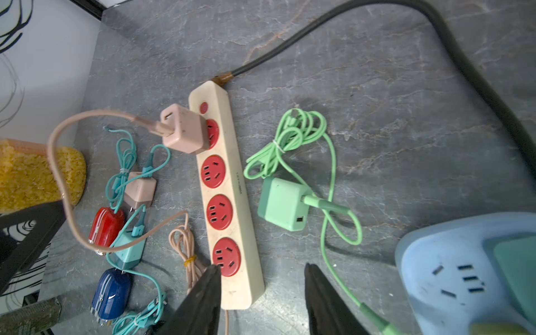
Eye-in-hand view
Cropping away the upper part of the picture bit by bit, which of the plug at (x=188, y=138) or the cream power strip is the last to remain?

The cream power strip.

Which answer, left or right, is the true side of the gripper where the plug sits in the camera view?

Left.

On which side of the plug, left or right as the camera sees it, should a brace go so it doesn't tip when the gripper pulls it sideways?

Right.

